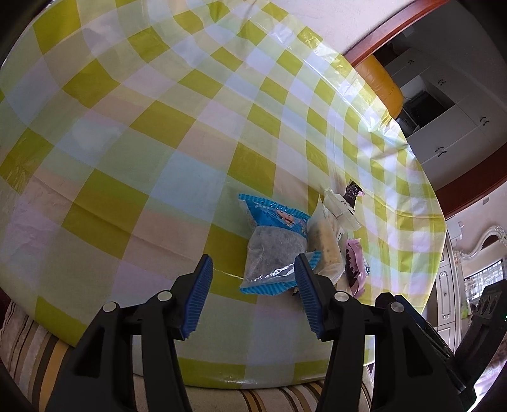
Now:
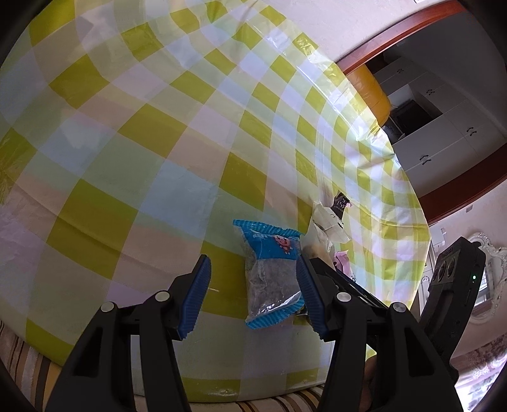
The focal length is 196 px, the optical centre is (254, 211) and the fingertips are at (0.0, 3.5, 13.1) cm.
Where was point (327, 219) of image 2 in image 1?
[337, 206]
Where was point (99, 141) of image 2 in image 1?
[111, 136]
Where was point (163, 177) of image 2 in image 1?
[172, 166]
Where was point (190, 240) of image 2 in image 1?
[199, 223]
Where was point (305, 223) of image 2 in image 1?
[314, 206]
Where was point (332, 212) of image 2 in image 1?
[343, 199]
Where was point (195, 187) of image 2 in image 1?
[204, 175]
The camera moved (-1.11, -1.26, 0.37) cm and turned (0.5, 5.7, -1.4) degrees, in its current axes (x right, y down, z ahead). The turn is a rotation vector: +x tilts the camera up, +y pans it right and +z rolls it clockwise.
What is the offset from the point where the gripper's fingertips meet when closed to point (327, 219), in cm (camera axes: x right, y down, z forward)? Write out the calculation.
In image 1: (337, 206)
Lens distortion: too large to triangulate
Estimated depth ≈ 23.5 cm
Right of the camera ≈ 9.2 cm
Down from the camera ≈ 1.1 cm
Offset = (right, down, depth) − fingertips = (9.2, 1.1, 23.5) − (0.0, 3.5, 13.1) = (9.2, -2.4, 10.4) cm
Is that point where the fingertips would close? no
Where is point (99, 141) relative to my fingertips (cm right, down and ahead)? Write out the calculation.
In image 1: (111, 136)
Lens distortion: too large to triangulate
Estimated depth ≈ 11.9 cm
Right of the camera ≈ -13.2 cm
Down from the camera ≈ -5.9 cm
Offset = (right, down, depth) − fingertips = (-13.2, -5.9, 11.9) − (0.0, 3.5, 13.1) = (-13.2, -9.4, -1.2) cm
Is that point where the fingertips would close? no
